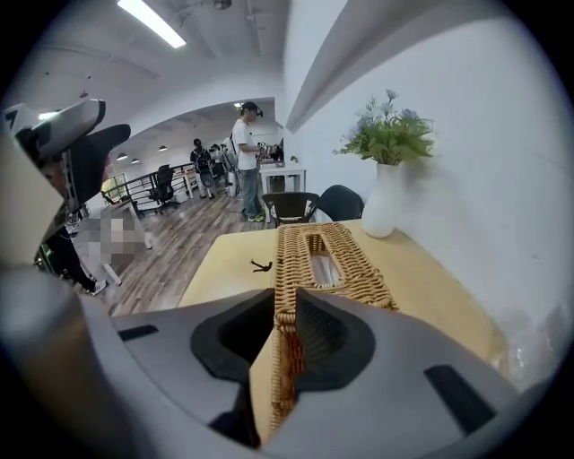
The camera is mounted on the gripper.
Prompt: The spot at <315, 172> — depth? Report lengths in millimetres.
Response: 1250 mm

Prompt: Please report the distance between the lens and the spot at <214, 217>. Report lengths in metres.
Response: 2.253 m

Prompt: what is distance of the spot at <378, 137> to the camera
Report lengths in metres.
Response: 0.222 m

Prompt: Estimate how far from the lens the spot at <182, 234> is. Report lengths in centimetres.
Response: 178.9 cm

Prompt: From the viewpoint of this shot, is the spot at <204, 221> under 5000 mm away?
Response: yes

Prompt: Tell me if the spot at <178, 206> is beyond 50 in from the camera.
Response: yes

